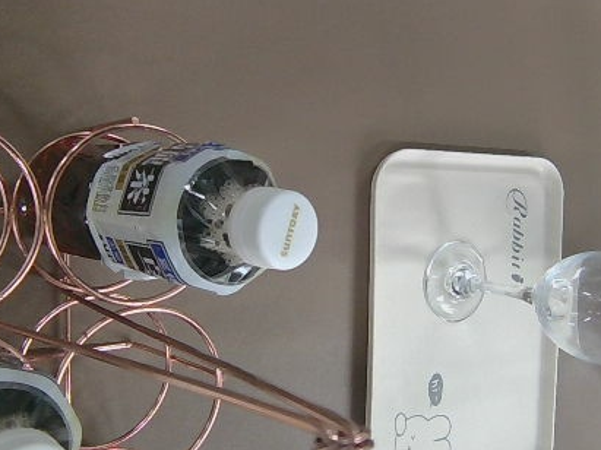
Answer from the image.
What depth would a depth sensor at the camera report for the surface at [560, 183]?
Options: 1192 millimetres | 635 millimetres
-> 635 millimetres
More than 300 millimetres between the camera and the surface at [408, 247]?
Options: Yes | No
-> Yes
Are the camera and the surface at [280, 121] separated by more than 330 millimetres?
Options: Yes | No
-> Yes
